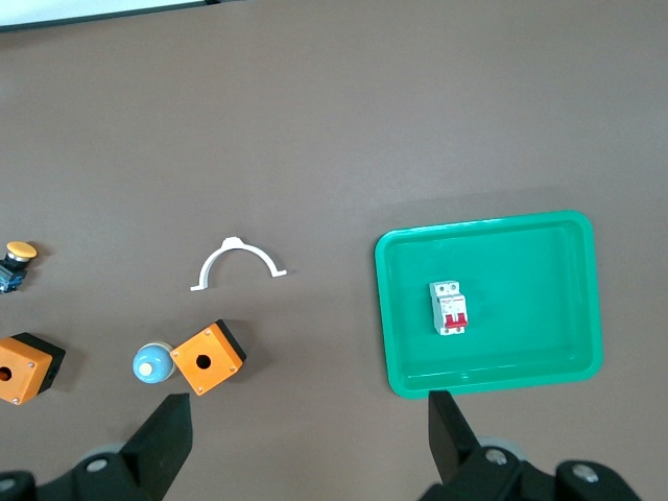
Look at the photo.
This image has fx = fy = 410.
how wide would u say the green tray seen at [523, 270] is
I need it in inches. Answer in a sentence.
The green tray seen at [523, 270] measures 13.0 inches across.
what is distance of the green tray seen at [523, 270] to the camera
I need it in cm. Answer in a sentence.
The green tray seen at [523, 270] has a depth from the camera of 63.4 centimeters.
